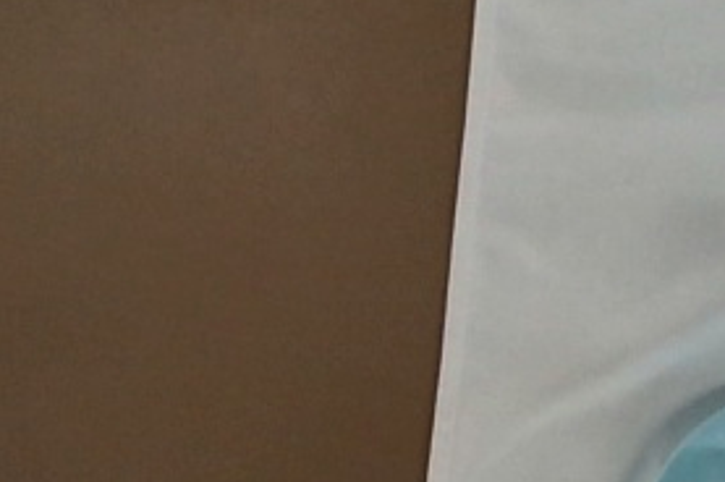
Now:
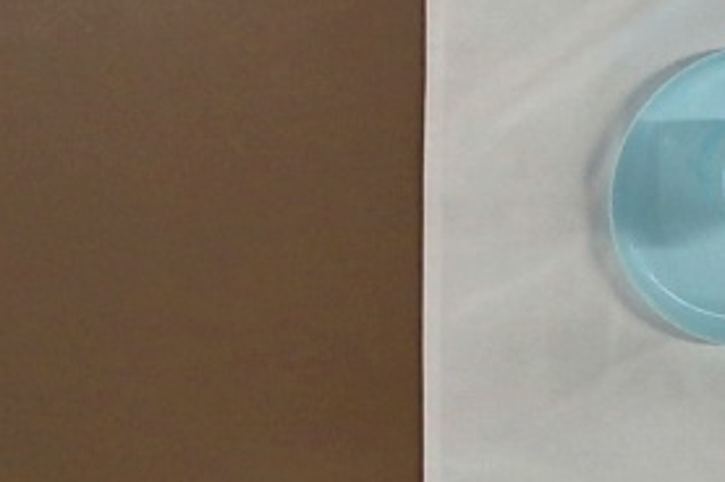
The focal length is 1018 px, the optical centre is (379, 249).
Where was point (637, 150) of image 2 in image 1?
[680, 477]
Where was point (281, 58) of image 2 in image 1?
[280, 326]
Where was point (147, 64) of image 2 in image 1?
[134, 314]
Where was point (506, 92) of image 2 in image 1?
[531, 394]
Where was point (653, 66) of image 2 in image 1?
[705, 385]
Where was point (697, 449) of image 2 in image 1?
out of view
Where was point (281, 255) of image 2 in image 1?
out of view
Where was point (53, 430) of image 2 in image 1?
out of view
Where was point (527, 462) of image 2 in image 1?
out of view
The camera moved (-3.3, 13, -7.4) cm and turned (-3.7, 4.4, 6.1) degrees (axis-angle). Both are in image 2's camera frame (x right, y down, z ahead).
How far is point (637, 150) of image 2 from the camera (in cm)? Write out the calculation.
In image 1: (680, 477)
Lens distortion: small
Corrected for the turn = (680, 477) rotated by (3.7, -4.4, -6.1) degrees = (612, 377)
Parallax in y = 377 − 150 = 227 px
Pixels from centre = 377 − 249 = 128 px
Depth = (focal length × move down − pixels from centre × move ahead) ÷ parallax = (1018 × 13 − 128 × (-7.4)) ÷ 227 = (13234 − (-947.2)) ÷ 227 = 14181.2 ÷ 227 = 62.5 cm
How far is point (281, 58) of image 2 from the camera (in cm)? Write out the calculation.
In image 1: (280, 326)
Lens distortion: small
Corrected for the turn = (280, 326) rotated by (3.7, -4.4, -6.1) degrees = (206, 275)
Parallax in y = 275 − 58 = 217 px
Pixels from centre = 275 − 249 = 26 px
Depth = (focal length × move down − pixels from centre × move ahead) ÷ parallax = (1018 × 13 − 26 × (-7.4)) ÷ 217 = (13234 − (-192.4)) ÷ 217 = 13426.4 ÷ 217 = 61.9 cm
